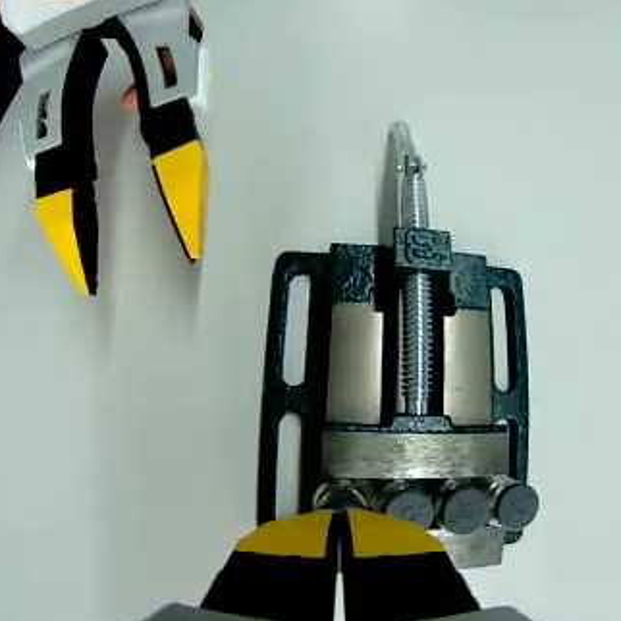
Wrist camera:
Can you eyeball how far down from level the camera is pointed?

74 deg.

